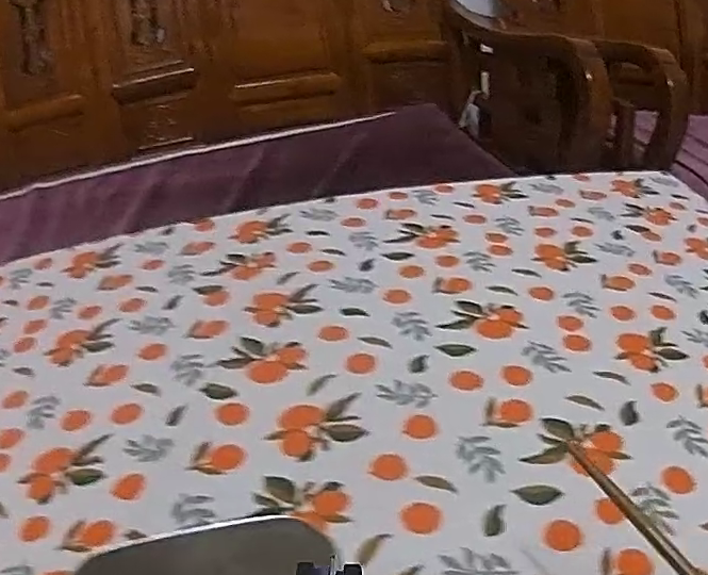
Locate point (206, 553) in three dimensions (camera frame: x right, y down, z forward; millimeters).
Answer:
(-66, 116, 268)

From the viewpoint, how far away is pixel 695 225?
624mm

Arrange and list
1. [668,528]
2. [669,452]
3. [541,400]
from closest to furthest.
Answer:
[668,528] < [669,452] < [541,400]

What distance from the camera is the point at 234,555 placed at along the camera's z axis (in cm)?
27.1

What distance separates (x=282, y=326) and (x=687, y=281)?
1.153 feet

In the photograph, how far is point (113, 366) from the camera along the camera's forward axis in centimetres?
45.9

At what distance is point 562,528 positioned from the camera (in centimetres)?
31.8

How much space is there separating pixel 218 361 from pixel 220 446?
3.29 inches

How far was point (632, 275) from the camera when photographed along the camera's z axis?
1.752 ft

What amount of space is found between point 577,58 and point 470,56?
0.442 m

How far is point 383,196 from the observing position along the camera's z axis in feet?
2.218

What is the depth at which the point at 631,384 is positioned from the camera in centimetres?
41.4

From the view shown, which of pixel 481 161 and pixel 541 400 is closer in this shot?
pixel 541 400

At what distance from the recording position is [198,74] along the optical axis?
1192 mm

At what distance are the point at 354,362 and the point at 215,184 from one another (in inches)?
26.23

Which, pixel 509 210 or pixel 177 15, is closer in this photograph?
pixel 509 210

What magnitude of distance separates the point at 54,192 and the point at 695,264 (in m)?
1.007

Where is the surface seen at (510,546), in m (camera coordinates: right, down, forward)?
(0.082, 0.130, 0.311)

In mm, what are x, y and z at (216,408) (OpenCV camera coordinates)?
(-89, 77, 411)

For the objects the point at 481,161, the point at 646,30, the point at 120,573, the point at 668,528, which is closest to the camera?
the point at 120,573

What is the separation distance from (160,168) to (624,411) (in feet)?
3.025

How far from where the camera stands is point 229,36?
1186 millimetres

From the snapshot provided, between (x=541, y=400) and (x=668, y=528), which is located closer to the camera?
(x=668, y=528)
